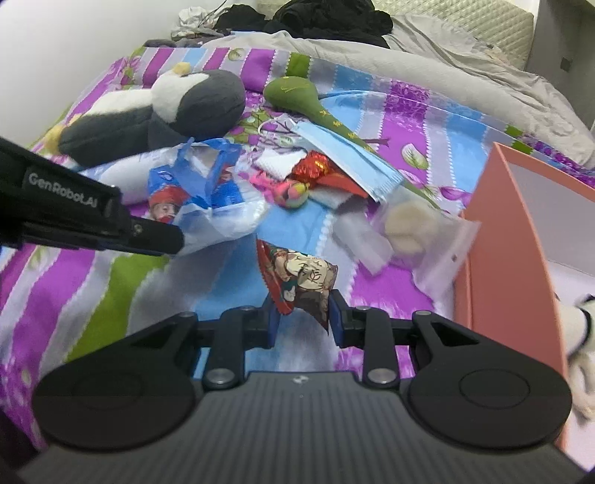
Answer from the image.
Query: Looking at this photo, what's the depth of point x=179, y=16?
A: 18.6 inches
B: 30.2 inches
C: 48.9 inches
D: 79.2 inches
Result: C
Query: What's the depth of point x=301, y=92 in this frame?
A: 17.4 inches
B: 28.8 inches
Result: A
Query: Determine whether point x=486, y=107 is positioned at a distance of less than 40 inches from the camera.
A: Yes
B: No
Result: A
